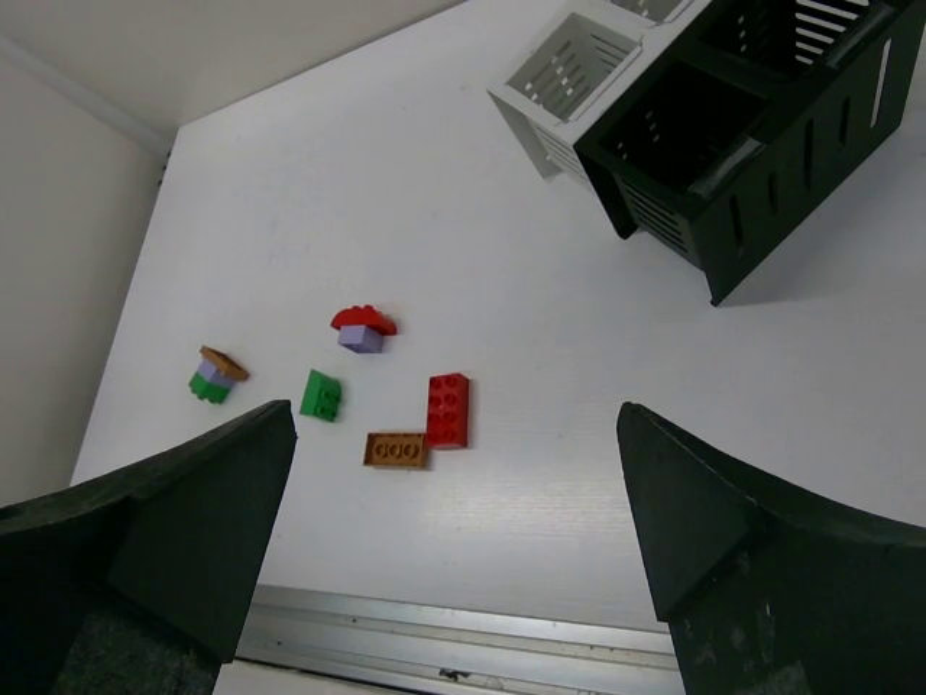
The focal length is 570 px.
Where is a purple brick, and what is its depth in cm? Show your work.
Location: (358, 339)
Endpoints: (339, 339), (382, 339)
Size in the image = 382 - 339 = 43 px
Actual size ≈ 4.3 cm
Depth = focal length * actual size / size in the image = 570 * 4.3 / 43 = 57.0 cm
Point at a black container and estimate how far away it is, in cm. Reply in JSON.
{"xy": [773, 97], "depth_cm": 33.0}
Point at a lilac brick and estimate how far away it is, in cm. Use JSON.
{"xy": [207, 369], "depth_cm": 65.2}
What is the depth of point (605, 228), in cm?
50.5
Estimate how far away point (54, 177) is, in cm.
84.7
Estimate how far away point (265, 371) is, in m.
0.651
